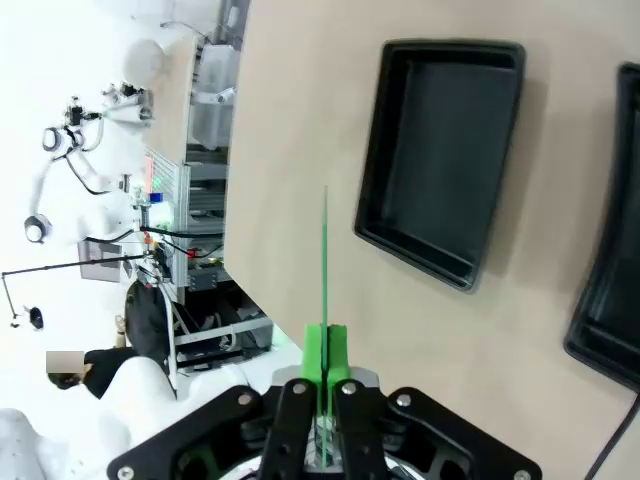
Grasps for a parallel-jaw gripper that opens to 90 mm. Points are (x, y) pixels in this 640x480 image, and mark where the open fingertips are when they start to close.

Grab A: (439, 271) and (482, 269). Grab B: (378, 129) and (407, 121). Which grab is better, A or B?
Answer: B

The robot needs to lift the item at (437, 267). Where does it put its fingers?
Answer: [[484, 156], [546, 163]]

